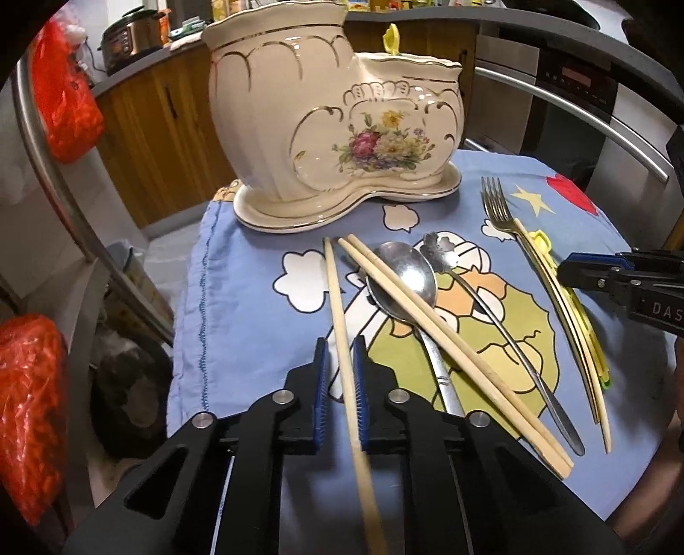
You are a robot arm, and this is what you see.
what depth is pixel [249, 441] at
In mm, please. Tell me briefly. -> The distance between the lens and pixel [249, 441] is 58 mm.
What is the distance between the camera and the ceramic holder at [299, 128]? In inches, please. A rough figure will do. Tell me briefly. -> The ceramic holder at [299, 128] has a depth from the camera of 4 in.
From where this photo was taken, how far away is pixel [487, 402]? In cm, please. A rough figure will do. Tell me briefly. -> The z-distance from the camera to pixel [487, 402] is 10 cm.
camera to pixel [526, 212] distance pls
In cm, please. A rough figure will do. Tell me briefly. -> Measured from the camera, pixel [526, 212] is 19 cm away.
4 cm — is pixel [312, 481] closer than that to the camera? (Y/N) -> N
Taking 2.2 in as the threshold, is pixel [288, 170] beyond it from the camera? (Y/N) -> Y
